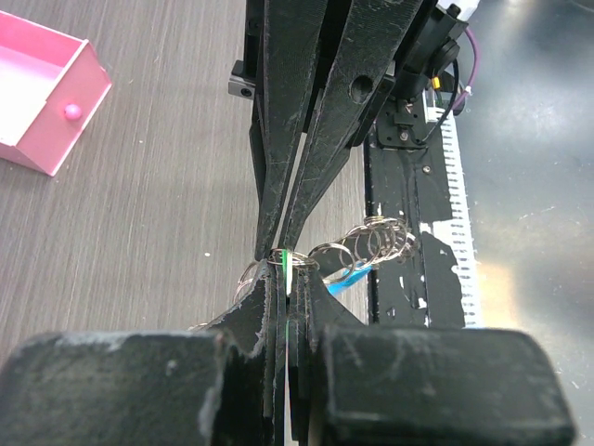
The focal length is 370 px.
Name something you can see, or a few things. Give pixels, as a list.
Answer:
- blue strip (358, 273)
- pink square box (39, 100)

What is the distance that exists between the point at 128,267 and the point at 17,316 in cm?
12.1

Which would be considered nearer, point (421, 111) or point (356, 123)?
point (356, 123)

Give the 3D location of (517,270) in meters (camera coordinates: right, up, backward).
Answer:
(0.276, -0.057, -0.454)

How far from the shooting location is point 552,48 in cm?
57.9

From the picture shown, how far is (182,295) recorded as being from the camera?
0.407 metres

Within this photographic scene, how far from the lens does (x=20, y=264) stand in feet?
1.315

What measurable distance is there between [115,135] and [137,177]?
0.068 metres

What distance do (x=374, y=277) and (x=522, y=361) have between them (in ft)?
1.353

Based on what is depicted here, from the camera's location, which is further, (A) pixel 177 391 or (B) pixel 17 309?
(B) pixel 17 309

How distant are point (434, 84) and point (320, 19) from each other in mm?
478

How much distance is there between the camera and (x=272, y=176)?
14.3cm

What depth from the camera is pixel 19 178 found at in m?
0.431

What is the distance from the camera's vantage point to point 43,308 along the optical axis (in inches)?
15.30

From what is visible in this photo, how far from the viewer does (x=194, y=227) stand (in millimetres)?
433

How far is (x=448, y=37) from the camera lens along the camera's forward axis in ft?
1.286

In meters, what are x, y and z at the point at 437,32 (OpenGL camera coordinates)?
(0.149, 0.204, -0.384)

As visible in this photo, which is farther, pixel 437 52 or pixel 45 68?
pixel 45 68
